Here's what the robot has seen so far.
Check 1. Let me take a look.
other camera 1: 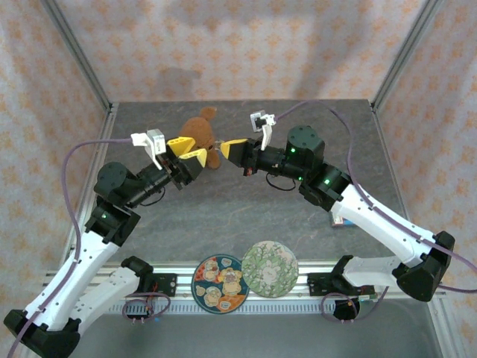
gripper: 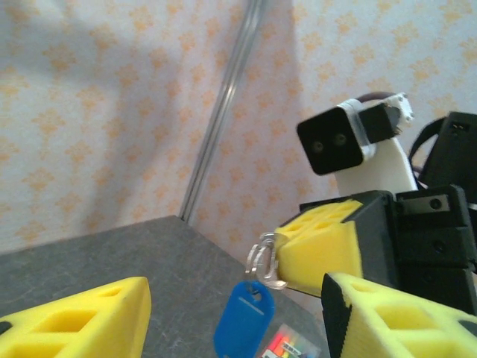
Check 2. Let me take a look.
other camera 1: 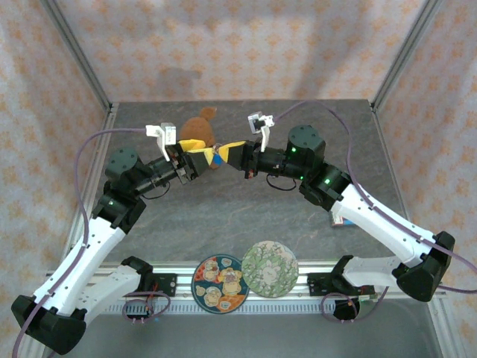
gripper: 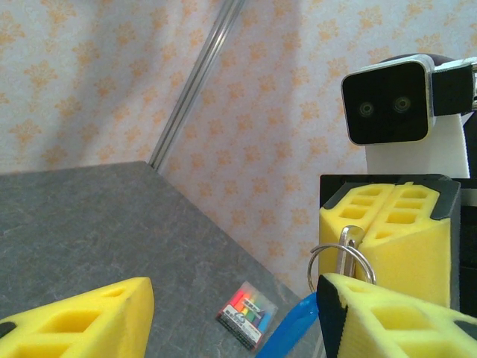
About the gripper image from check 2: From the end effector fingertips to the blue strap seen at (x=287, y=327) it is 23 millimeters.
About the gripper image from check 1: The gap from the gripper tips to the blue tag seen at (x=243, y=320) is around 51 millimeters.
